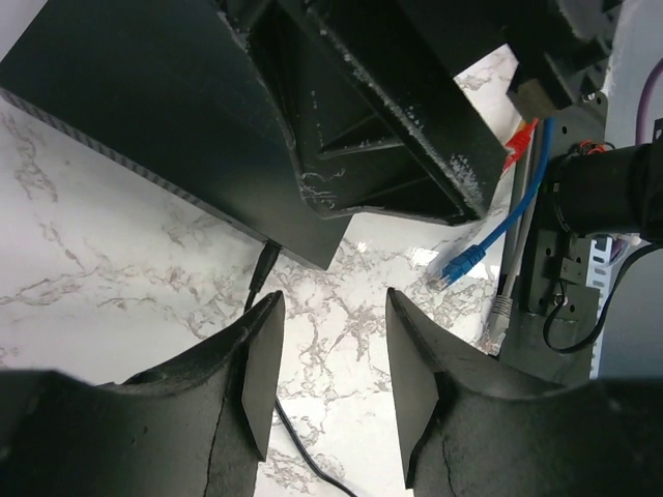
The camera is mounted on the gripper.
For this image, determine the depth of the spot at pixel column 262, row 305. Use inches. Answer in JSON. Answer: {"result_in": 5.0}
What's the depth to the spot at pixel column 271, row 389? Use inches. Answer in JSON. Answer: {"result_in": 4.9}
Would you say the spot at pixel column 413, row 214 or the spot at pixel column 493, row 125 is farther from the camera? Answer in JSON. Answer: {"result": "spot at pixel column 493, row 125"}
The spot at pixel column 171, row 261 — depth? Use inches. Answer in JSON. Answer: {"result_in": 8.0}
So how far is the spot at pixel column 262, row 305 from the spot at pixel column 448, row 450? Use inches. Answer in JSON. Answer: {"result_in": 2.9}
